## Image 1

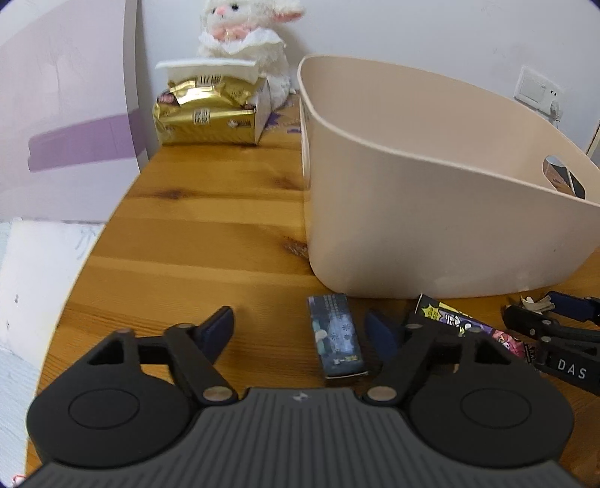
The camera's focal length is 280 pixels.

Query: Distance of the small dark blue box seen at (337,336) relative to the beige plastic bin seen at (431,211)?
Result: I'd say 8.4 cm.
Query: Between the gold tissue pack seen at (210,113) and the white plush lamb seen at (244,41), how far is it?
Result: My estimate is 12.7 cm.
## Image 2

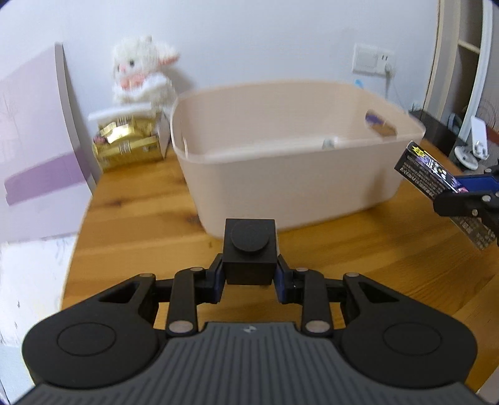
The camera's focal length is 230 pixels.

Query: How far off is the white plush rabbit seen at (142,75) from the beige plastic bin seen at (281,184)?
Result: roughly 39.8 cm
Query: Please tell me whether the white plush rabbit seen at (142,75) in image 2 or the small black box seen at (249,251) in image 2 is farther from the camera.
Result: The white plush rabbit lies farther out.
